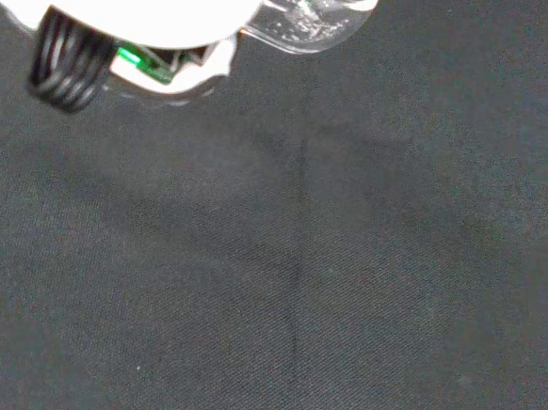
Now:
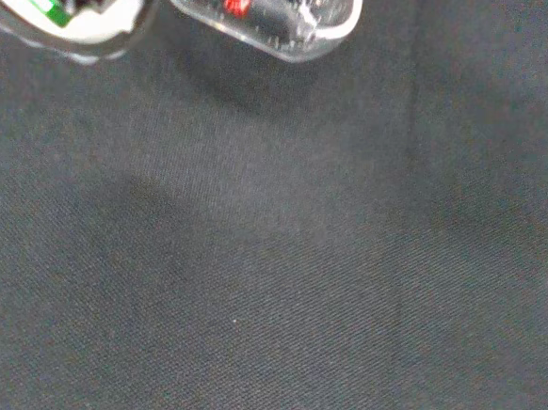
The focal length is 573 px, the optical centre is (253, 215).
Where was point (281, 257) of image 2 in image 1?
[183, 304]
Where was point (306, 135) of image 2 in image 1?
[205, 188]
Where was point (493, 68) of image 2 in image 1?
[378, 115]
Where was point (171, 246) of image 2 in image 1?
[77, 303]
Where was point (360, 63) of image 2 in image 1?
[255, 117]
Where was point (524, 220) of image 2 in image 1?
[408, 253]
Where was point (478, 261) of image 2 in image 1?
[367, 294]
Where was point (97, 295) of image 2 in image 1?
[5, 356]
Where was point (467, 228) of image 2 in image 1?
[356, 264]
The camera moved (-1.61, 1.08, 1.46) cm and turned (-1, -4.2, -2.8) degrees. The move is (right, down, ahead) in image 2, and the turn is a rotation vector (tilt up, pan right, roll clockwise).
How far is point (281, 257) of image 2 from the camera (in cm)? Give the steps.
Match in image 1: (183, 304)
Lens distortion: small
Corrected for the turn = (183, 304) rotated by (1, 4.2, 2.8) degrees = (221, 291)
Shift in x = 221 - 281 = -60 px
Pixels from centre = 221 - 253 = -32 px
Depth = (focal length * move right - pixels from centre * move ahead) / shift = (573 * (-1.61) - (-32) * 1.46) / (-60) = (-922.53 - (-46.72)) / (-60) = -875.81 / (-60) = 14.6 cm
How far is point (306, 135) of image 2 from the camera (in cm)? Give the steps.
Match in image 1: (205, 188)
Lens distortion: small
Corrected for the turn = (205, 188) rotated by (1, 4.2, 2.8) degrees = (249, 177)
Shift in x = 249 - 306 = -57 px
Pixels from centre = 249 - 253 = -4 px
Depth = (focal length * move right - pixels from centre * move ahead) / shift = (573 * (-1.61) - (-4) * 1.46) / (-57) = (-922.53 - (-5.84)) / (-57) = -916.69 / (-57) = 16.1 cm
